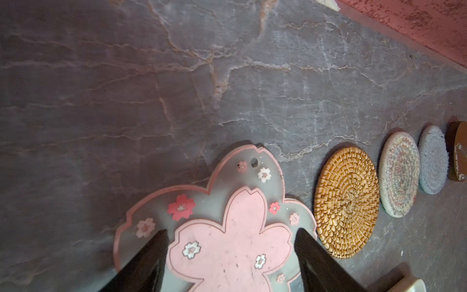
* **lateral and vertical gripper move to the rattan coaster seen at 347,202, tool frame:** right: 12.2 cm, down: 4.0 cm
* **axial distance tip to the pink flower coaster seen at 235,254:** 1.2 cm
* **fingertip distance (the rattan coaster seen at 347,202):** 14.4 cm
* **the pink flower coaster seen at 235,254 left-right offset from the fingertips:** right: 0.3 cm
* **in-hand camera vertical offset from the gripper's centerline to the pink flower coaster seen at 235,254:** down: 3.2 cm
